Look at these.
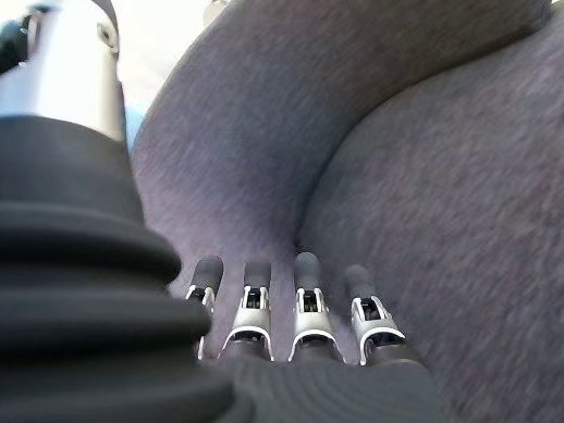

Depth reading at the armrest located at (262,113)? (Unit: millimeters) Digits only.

631

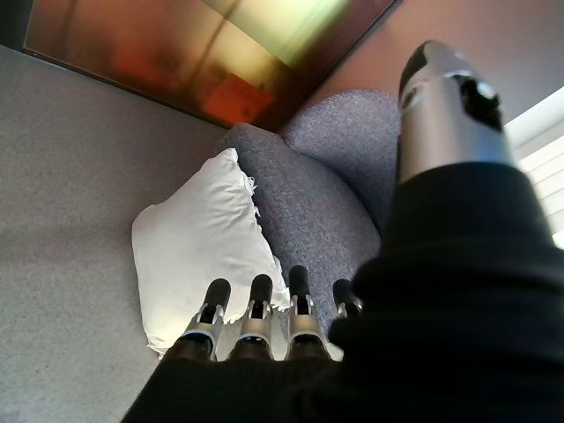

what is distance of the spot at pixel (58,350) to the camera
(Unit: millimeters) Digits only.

498

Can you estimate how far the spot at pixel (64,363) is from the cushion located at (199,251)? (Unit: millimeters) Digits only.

306

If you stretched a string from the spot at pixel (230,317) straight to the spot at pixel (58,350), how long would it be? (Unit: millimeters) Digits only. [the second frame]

312

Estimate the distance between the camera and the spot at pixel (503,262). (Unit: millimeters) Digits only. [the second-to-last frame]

296

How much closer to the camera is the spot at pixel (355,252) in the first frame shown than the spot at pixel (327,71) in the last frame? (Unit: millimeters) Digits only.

879

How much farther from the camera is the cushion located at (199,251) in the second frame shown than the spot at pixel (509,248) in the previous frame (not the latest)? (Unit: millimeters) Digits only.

249

